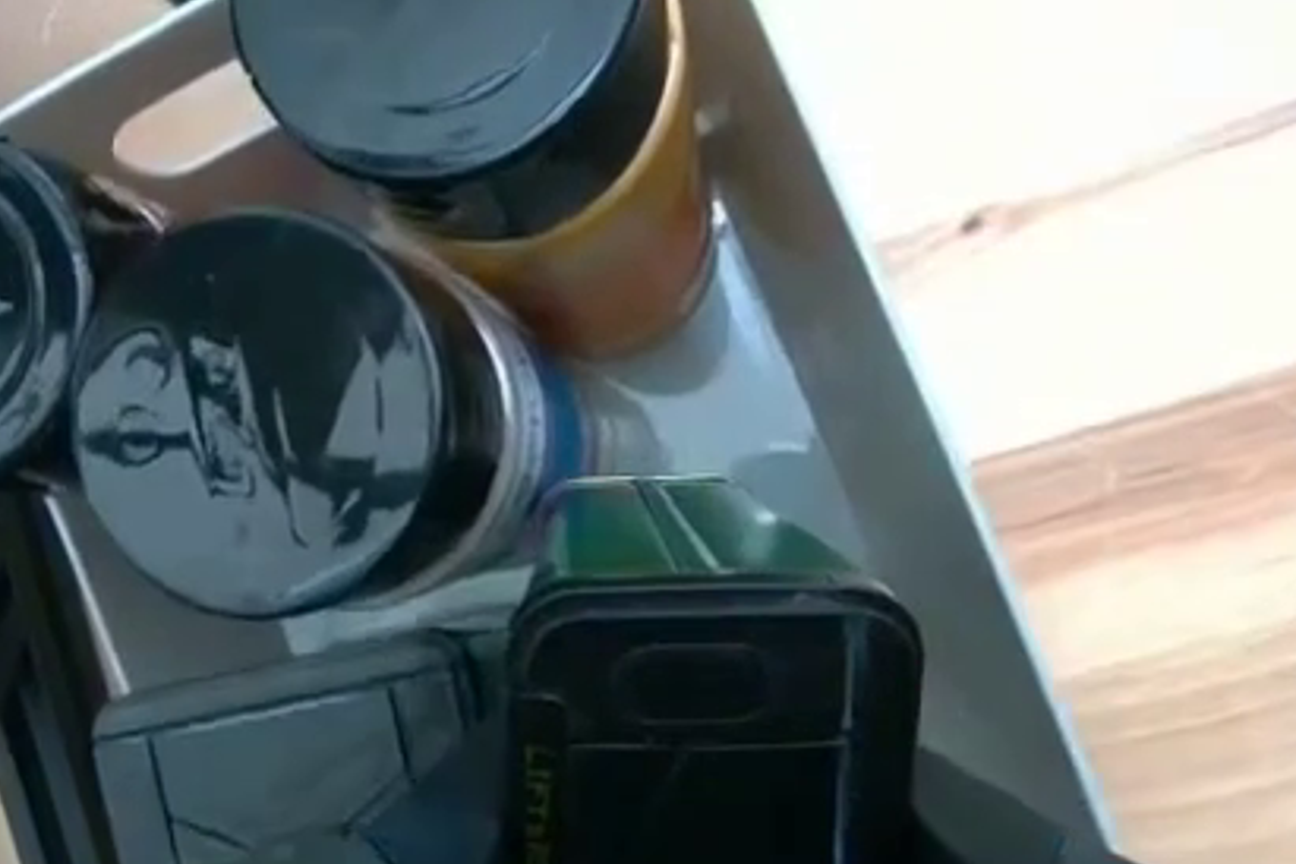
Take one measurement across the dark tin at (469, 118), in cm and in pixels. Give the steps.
True span: about 4.1 cm
Opposite edges: (279, 118), (651, 118)
Span in pixels = 651 - 279 = 372 px
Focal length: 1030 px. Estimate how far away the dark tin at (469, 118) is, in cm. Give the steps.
Distance from the camera = focal length * true span / span in pixels = 1030 * 4.1 / 372 = 11.4 cm
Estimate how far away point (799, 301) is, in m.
0.204
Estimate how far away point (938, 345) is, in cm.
20.4
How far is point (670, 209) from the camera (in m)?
0.149
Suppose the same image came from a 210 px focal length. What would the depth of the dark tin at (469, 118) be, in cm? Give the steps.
Distance from the camera = focal length * true span / span in pixels = 210 * 4.1 / 372 = 2.3 cm
